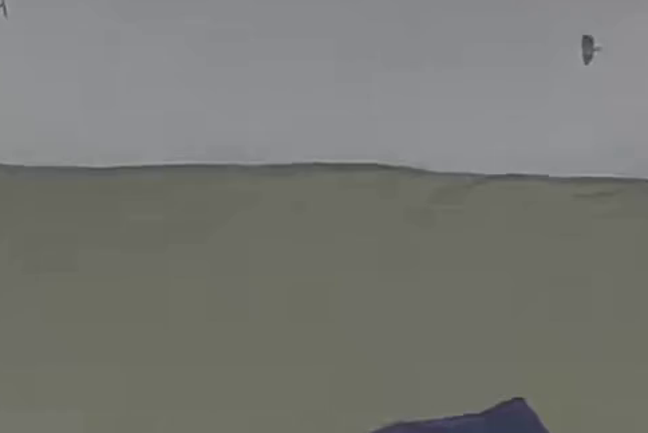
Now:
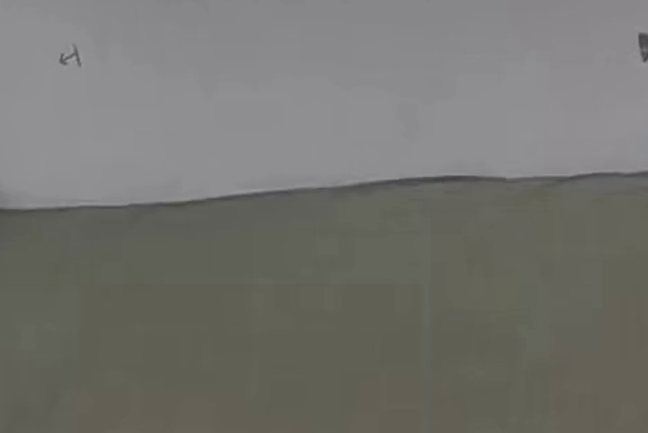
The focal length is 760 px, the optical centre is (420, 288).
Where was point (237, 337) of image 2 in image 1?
[134, 319]
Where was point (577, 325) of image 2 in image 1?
[490, 335]
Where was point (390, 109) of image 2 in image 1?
[321, 90]
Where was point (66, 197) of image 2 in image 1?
out of view
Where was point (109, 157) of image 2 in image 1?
[29, 115]
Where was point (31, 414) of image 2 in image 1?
out of view
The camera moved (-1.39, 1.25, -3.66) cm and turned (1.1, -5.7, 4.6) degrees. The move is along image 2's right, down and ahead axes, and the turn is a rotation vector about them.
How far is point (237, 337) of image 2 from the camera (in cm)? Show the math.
In image 1: (134, 319)
Lens distortion: too large to triangulate
Depth ≈ 72.4 cm
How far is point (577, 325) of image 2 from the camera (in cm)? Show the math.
In image 1: (490, 335)
Lens distortion: small
Without the rotation = (490, 335) rotated by (-1.1, 5.7, -4.6) degrees = (571, 342)
Disparity in y = 342 - 325 = 17 px
Pixels from centre = 342 - 288 = 54 px
Depth = (focal length * move down - pixels from centre * move ahead) / disparity = (760 * 1.25 - 54 * (-3.66)) / 17 = (950 - (-197.64)) / 17 = 1147.64 / 17 = 67.5 cm
